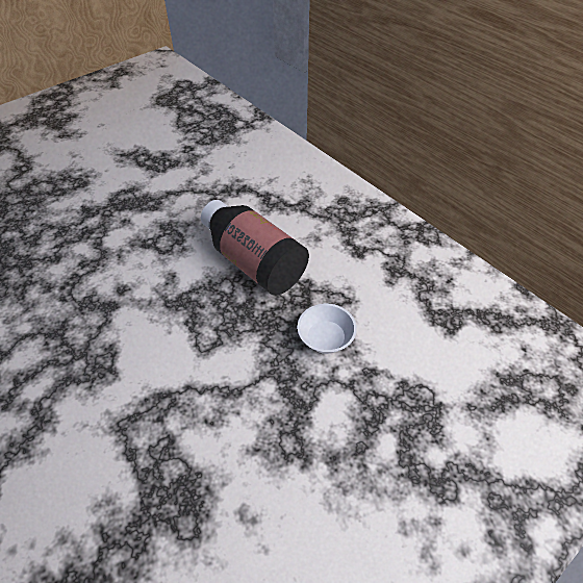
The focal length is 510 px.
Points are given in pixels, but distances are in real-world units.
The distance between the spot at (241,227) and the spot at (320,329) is 11.9 cm.
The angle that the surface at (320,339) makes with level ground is 0 deg.
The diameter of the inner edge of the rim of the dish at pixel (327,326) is 4.7 cm.
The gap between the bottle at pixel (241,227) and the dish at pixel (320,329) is 3.8 cm.
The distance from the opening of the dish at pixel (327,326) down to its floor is 1.4 cm.
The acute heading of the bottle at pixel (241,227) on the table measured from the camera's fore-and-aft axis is 44 deg.
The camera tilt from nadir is 39 deg.
